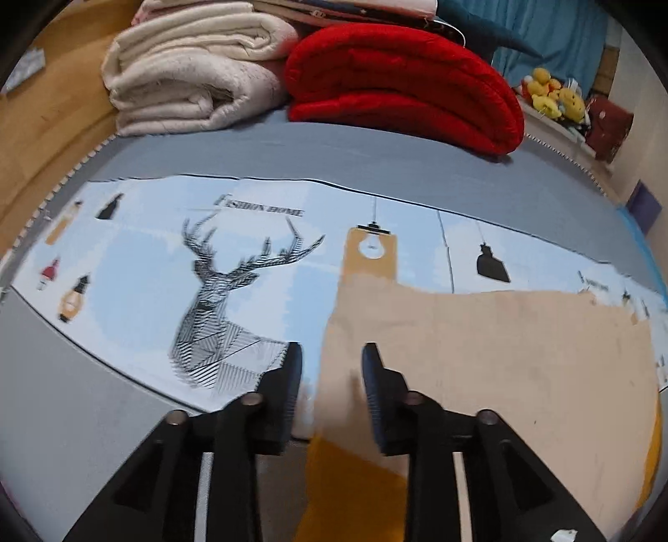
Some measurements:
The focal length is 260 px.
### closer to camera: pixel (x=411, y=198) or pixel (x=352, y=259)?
Pixel (x=352, y=259).

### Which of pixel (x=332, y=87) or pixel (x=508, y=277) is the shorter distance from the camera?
Pixel (x=508, y=277).

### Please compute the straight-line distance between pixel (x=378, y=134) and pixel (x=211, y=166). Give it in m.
0.339 m.

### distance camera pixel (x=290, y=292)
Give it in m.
0.257 m.

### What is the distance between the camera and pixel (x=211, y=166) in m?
0.380 m.

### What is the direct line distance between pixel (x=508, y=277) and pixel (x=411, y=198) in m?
0.185 m.

